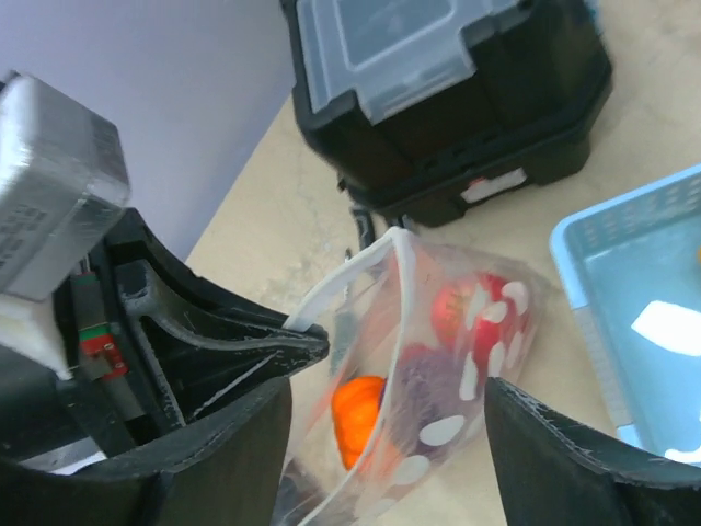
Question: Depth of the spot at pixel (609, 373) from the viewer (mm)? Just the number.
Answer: 293

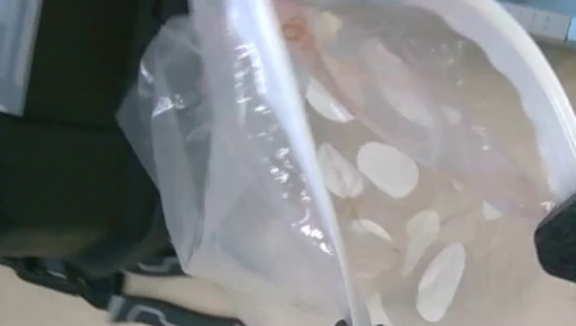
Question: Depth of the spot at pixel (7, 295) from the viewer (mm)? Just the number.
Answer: 495

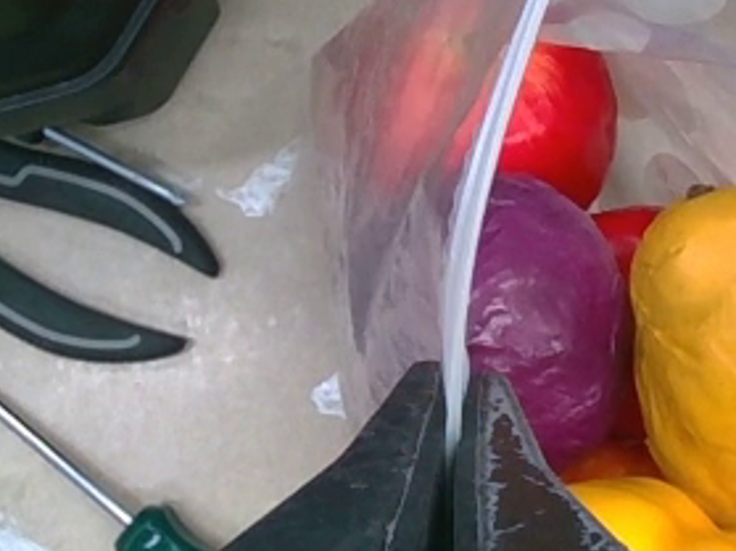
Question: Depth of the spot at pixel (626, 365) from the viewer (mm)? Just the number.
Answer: 257

